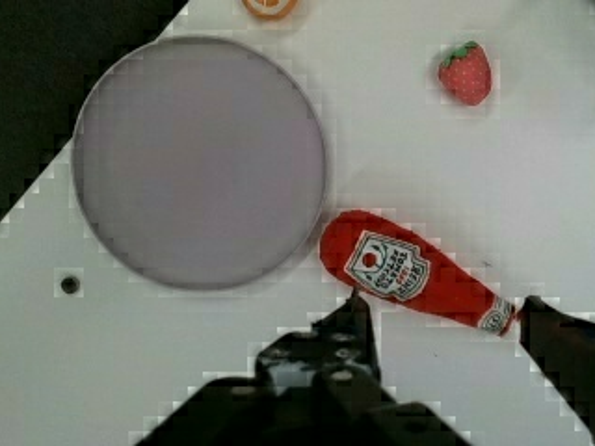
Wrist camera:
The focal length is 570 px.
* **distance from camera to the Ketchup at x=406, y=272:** 0.51 metres.
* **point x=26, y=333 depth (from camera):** 0.57 metres.
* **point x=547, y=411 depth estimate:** 0.55 metres.
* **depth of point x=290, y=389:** 0.11 metres.
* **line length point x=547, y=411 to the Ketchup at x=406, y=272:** 0.21 metres.
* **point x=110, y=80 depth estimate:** 0.51 metres.
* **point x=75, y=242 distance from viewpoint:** 0.56 metres.
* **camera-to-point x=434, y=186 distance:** 0.55 metres.
